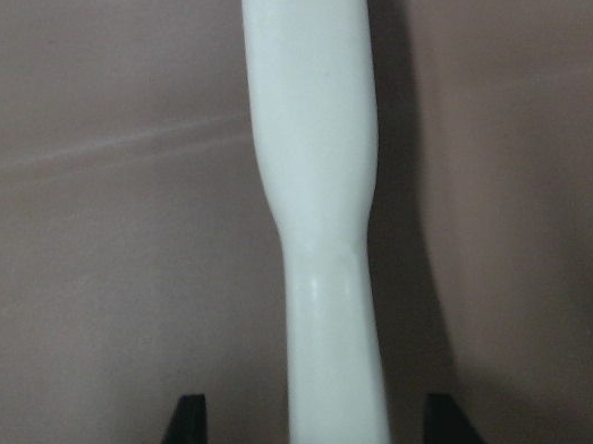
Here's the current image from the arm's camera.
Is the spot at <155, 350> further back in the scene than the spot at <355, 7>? Yes.
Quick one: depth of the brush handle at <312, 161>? Estimated at 15 cm.
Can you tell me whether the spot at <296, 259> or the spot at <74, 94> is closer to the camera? The spot at <296, 259> is nearer.
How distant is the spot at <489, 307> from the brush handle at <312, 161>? It's about 9 cm.
